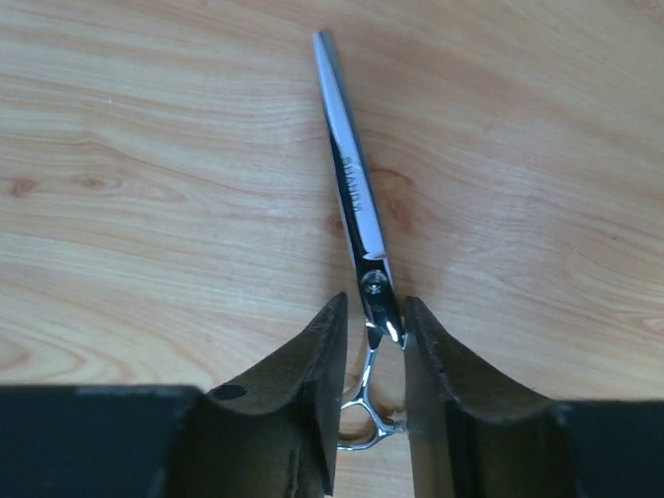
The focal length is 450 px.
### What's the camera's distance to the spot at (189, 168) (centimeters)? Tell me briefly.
Maybe 13.7 cm.

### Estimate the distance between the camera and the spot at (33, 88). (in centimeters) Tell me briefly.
It's 13.2 cm away.

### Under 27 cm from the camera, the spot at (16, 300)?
yes

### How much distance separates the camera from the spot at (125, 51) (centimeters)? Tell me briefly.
The camera is 12.5 cm from the spot at (125, 51).

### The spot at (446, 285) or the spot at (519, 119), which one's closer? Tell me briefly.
The closer one is the spot at (519, 119).

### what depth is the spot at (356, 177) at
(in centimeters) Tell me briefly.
About 12.8 cm from the camera.

